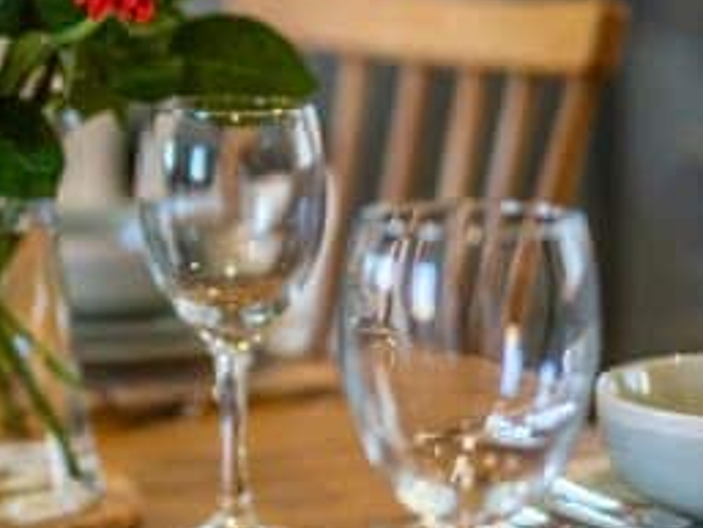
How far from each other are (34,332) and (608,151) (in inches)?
102

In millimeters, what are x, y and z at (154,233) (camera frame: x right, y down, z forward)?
(-85, -13, 1205)

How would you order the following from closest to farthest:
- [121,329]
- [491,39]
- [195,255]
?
[195,255] < [121,329] < [491,39]

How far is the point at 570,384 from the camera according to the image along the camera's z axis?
0.91 metres

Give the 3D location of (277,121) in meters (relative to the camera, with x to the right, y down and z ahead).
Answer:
(-0.03, -0.06, 1.20)

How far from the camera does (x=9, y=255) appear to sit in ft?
4.39

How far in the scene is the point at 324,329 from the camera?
6.82 ft

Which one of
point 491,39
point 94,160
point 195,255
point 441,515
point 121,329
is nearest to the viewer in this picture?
point 441,515

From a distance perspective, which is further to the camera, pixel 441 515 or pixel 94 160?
pixel 94 160

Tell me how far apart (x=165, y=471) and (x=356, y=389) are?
588mm

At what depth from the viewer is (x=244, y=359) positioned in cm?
124

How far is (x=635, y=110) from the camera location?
3.81m

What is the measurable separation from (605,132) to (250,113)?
270cm

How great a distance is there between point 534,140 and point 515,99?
1704 mm

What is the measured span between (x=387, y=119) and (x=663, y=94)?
382 mm

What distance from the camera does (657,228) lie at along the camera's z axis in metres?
3.82

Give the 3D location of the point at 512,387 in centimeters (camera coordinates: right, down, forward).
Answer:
(5, 4, 90)

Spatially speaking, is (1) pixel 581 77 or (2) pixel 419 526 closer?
(2) pixel 419 526

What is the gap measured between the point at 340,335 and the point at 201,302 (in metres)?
0.30

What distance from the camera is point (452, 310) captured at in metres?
0.91

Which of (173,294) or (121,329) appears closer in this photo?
(173,294)

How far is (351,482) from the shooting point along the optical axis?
1462mm

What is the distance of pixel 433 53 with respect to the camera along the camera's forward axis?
217 cm
